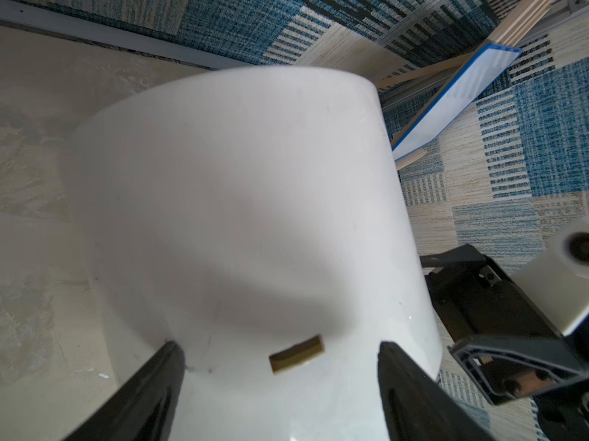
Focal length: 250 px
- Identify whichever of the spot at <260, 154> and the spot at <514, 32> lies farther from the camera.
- The spot at <514, 32>
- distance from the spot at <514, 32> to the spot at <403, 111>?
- 33.0 cm
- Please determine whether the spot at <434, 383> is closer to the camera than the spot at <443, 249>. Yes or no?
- Yes
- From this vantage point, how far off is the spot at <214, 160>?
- 9.2 cm
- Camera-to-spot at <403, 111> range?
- 66.8 cm
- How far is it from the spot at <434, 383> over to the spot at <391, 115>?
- 73.1 cm
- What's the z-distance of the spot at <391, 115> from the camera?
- 69.2 cm
